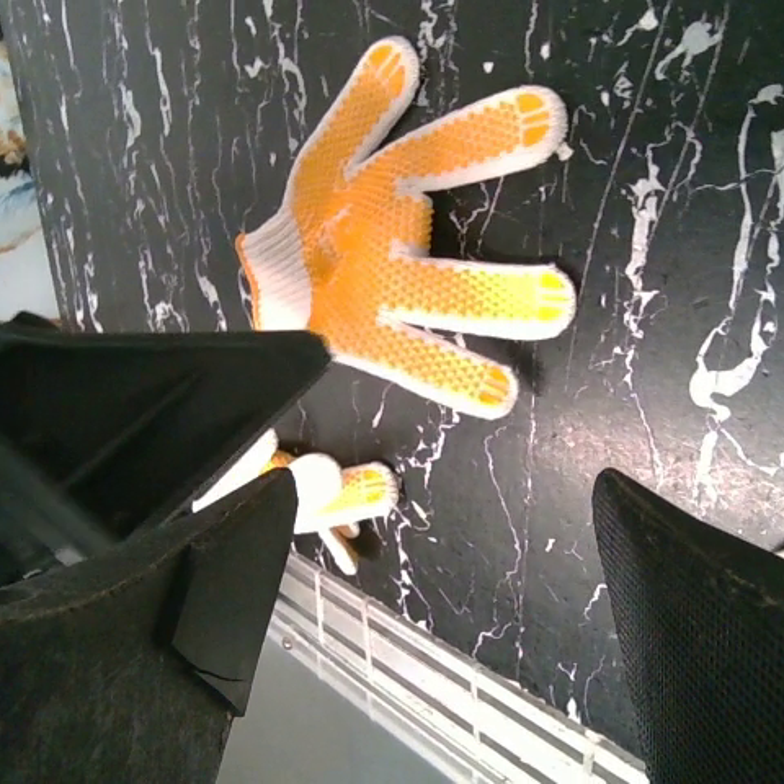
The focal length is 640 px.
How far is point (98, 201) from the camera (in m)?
0.525
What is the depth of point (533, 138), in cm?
23.5
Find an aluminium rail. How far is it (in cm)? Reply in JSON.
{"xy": [422, 686], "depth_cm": 38.6}
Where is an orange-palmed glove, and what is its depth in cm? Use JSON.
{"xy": [397, 262], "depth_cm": 27.7}
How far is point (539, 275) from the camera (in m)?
0.249
